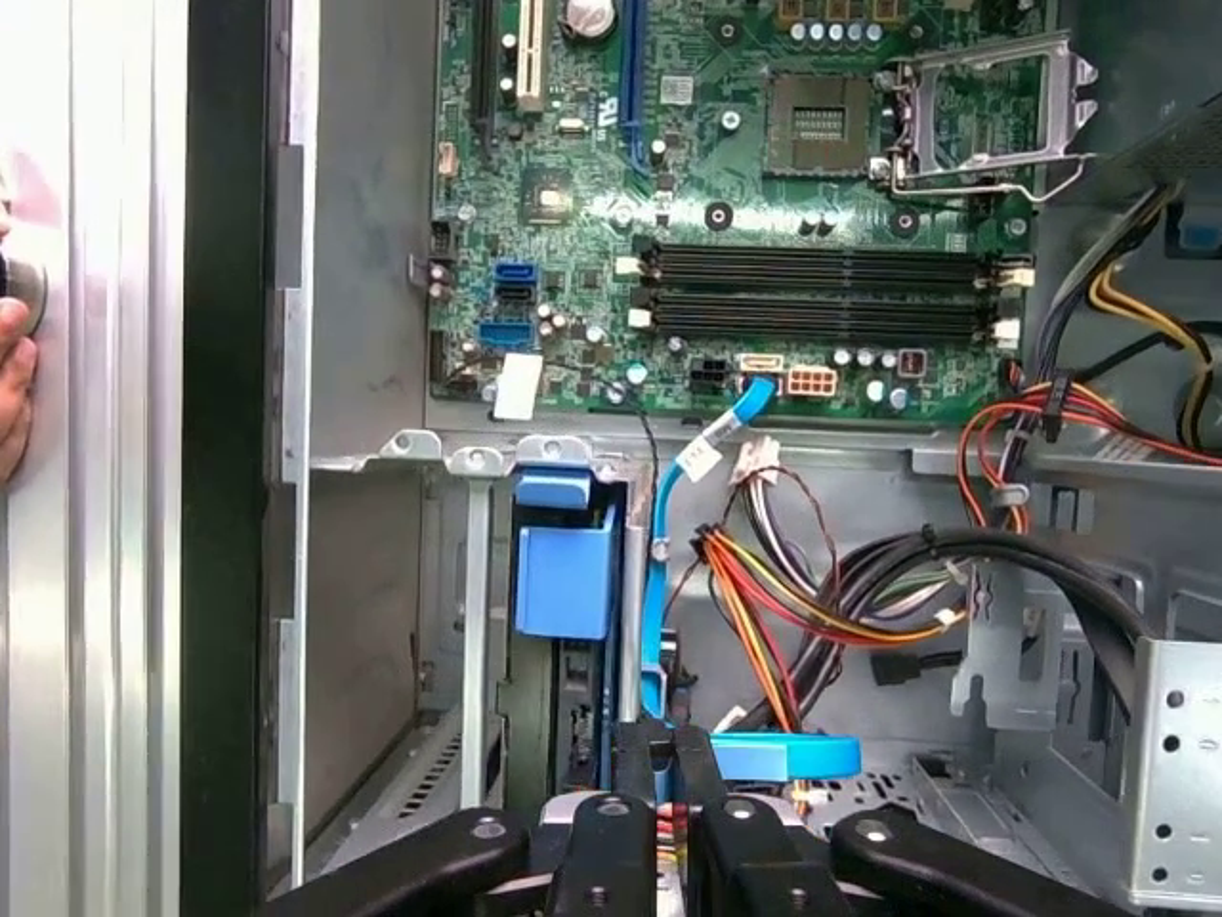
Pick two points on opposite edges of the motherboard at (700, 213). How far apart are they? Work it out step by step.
True span ≈ 24.3 cm
Edge pixels: (434, 213), (1033, 213)
Span in the image = 1033 − 434 = 599 px
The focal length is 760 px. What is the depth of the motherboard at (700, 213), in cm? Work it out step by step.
Depth = focal length × true span / span in the image = 760 × 24.3 / 599 = 30.8 cm
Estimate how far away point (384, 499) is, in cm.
29.1
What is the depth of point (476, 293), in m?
0.32
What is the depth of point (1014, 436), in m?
0.29
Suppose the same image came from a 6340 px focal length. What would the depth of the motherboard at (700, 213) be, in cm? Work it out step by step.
Depth = focal length × true span / span in the image = 6340 × 24.3 / 599 = 257.2 cm
